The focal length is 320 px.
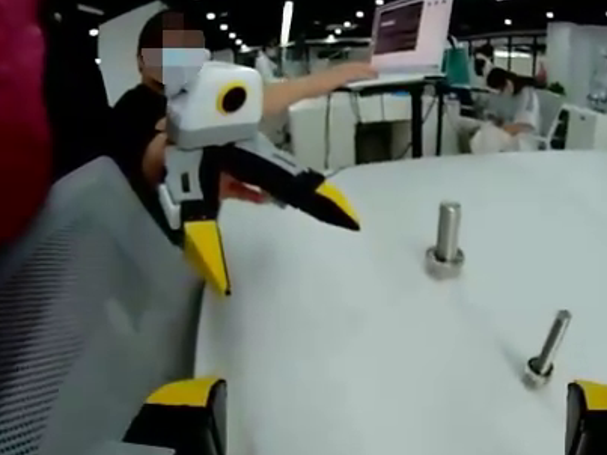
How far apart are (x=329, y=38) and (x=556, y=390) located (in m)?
5.51

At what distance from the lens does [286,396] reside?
186 mm

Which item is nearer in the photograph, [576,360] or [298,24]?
[576,360]

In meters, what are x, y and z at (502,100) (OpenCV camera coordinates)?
(1.427, -1.004, 1.930)

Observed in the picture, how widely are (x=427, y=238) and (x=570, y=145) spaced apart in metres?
3.49

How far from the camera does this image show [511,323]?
19.9 cm

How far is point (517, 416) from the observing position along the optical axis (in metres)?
0.13

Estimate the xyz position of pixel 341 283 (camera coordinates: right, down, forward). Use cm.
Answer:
(3.4, 5.1, 28.7)

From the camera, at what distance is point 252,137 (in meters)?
0.27

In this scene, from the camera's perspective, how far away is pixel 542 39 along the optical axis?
3.28 m

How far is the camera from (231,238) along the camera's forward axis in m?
0.40

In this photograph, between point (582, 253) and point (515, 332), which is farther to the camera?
point (582, 253)

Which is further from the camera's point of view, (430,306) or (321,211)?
(321,211)

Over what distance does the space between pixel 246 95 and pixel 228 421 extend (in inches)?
9.16

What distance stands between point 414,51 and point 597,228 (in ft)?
2.04

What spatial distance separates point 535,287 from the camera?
0.751ft

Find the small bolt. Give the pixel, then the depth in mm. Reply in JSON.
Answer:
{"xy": [553, 339], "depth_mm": 130}

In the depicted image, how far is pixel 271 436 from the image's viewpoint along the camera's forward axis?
16.1cm
